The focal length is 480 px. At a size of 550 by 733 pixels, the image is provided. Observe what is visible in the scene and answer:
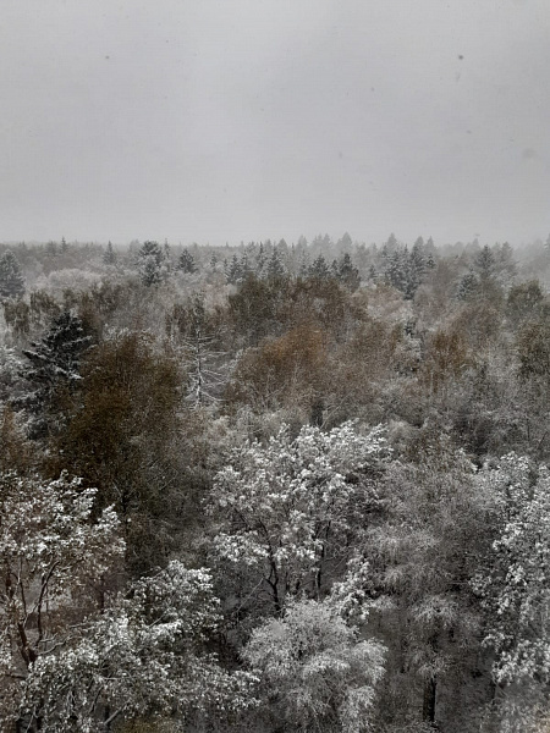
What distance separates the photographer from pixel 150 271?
6119 centimetres

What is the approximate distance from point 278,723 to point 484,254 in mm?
64816

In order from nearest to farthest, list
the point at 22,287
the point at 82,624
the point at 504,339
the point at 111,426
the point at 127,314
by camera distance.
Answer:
1. the point at 82,624
2. the point at 111,426
3. the point at 504,339
4. the point at 127,314
5. the point at 22,287

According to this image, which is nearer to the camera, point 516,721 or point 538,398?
point 516,721

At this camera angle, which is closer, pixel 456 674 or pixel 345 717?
pixel 345 717

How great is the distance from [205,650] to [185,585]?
486cm

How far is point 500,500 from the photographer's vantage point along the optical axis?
15.3 meters

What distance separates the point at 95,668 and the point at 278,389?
55.4 ft

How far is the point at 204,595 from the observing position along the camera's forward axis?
15.2 meters

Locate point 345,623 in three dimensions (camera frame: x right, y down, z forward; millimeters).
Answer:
(2082, 7621, 14211)

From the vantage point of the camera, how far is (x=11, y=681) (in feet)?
37.2

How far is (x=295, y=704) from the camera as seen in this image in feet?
45.9

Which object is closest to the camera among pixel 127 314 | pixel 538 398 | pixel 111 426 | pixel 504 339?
pixel 111 426

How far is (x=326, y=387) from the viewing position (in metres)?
26.9

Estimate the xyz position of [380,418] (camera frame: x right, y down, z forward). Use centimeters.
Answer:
(586, 288, 2658)

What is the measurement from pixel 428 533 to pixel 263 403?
1160 centimetres

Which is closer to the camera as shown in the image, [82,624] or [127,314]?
[82,624]

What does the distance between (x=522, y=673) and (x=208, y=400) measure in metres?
21.0

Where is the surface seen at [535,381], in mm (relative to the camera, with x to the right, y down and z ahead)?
(13955, 817, 25656)

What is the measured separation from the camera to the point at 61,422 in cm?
1872

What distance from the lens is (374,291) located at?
2083 inches

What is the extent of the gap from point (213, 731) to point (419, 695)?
703 centimetres

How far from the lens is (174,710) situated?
1543 centimetres
